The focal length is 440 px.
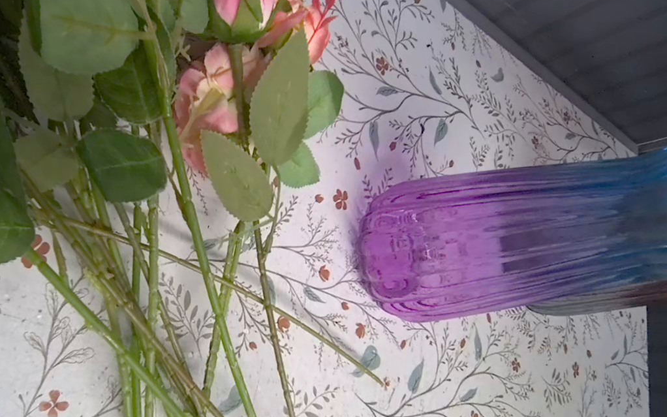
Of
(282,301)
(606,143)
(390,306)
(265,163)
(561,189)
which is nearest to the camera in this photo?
(265,163)

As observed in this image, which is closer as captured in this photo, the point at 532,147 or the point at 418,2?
the point at 418,2

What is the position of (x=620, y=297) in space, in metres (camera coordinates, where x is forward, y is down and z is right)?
(0.333, 0.057, 0.176)

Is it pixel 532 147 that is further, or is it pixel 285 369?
pixel 532 147

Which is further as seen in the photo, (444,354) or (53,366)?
(444,354)

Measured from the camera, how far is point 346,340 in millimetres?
353

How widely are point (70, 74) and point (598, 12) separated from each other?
0.61 meters

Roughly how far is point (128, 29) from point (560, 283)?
10.46 inches

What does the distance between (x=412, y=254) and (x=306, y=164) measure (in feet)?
0.31

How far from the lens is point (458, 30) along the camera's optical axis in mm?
531

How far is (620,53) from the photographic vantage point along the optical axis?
682 millimetres

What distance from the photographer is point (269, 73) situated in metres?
0.26

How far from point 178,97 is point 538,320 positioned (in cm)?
46.9

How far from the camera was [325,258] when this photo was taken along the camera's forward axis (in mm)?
353

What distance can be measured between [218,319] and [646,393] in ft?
2.37

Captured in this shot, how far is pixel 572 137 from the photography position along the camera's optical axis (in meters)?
0.68

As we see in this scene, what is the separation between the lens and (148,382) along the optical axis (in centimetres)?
19.5

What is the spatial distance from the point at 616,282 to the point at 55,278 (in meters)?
0.29

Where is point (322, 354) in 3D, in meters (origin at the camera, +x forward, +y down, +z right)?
(0.335, 0.105, -0.009)

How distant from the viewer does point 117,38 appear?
0.566ft

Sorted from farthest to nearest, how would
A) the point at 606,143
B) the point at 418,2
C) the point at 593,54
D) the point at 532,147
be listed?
the point at 606,143 → the point at 593,54 → the point at 532,147 → the point at 418,2

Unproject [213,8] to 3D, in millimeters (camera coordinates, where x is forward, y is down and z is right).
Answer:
(240, -100, -65)

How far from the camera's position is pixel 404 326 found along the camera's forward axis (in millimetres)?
403
